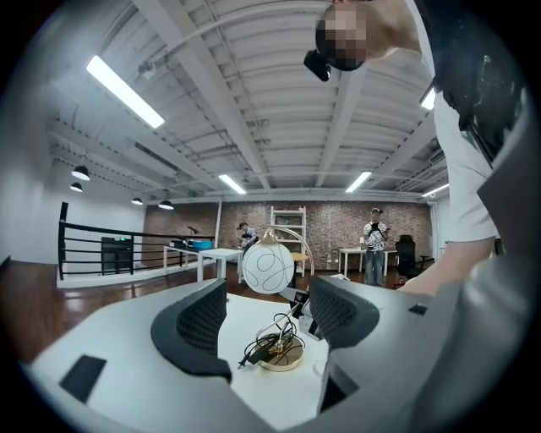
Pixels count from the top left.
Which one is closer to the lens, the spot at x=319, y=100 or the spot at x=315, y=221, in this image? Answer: the spot at x=319, y=100
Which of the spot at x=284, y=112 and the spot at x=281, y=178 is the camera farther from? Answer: the spot at x=281, y=178
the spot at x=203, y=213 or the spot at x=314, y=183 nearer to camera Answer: the spot at x=314, y=183
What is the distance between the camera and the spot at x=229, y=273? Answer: 3.42m
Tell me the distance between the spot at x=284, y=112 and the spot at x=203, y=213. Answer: 4.84m
